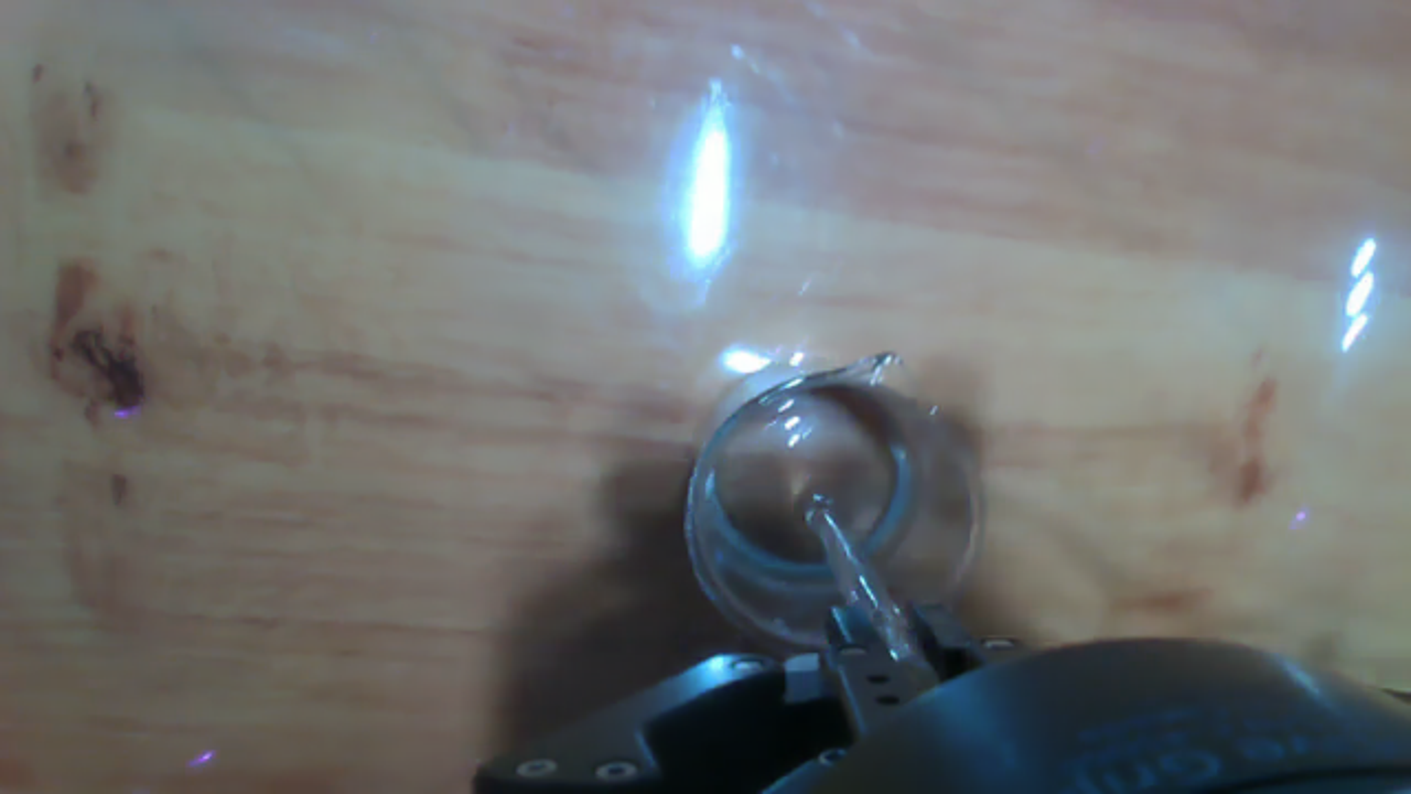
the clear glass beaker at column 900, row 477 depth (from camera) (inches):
15.4
